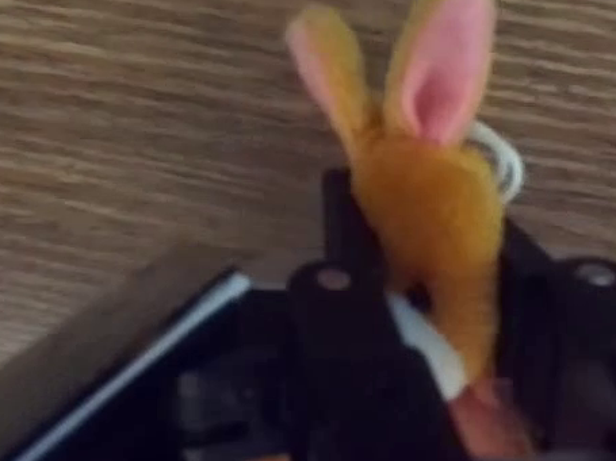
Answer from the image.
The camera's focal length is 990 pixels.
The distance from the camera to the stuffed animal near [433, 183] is 6.0 inches.
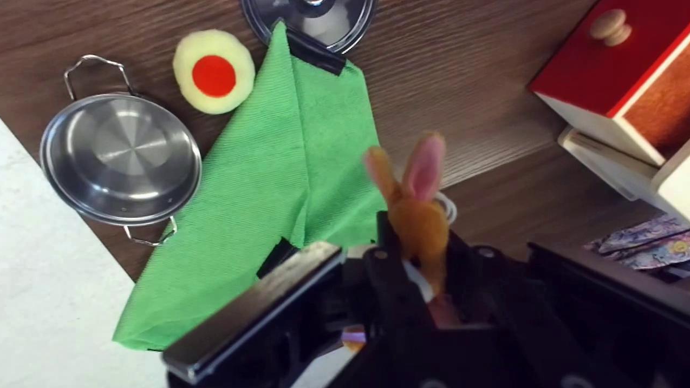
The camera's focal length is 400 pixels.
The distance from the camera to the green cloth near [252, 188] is 12.9 inches.
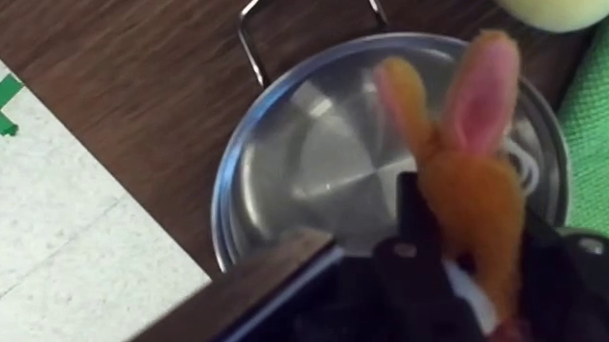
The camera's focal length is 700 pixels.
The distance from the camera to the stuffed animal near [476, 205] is 5.7 inches.
